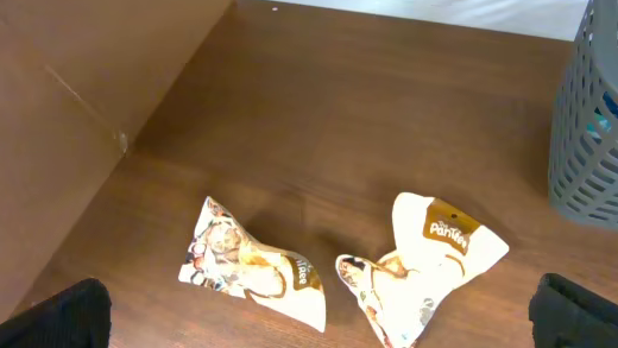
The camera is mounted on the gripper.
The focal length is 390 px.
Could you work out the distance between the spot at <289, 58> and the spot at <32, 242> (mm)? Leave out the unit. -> 503
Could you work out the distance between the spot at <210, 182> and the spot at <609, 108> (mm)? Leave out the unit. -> 526
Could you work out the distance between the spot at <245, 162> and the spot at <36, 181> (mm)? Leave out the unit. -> 289
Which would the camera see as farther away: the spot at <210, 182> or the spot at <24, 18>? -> spot at <210, 182>
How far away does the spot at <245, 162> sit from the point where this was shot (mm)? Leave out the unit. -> 635
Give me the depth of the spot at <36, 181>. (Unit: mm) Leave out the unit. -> 568
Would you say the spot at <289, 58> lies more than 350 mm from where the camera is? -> Yes.
